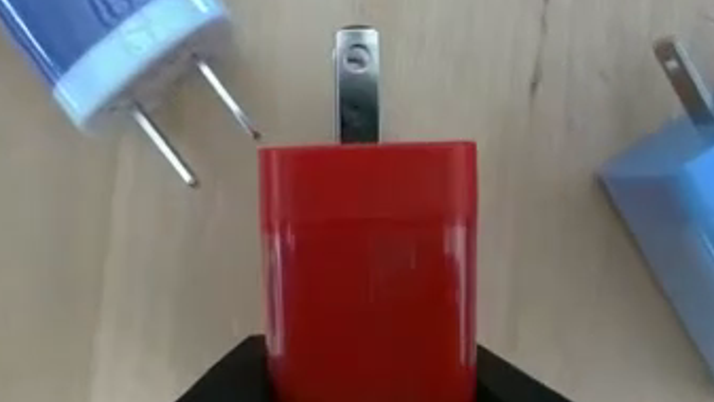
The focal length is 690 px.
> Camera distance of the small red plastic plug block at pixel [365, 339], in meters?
~0.083m
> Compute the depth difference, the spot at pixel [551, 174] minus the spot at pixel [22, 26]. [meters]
~0.038m
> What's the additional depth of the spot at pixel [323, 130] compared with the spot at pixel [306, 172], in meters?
~0.043m
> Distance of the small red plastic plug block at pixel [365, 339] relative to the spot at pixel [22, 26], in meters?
~0.063m
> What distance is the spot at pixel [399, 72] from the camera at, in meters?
~0.127m
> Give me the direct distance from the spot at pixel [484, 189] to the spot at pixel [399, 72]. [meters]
~0.026m
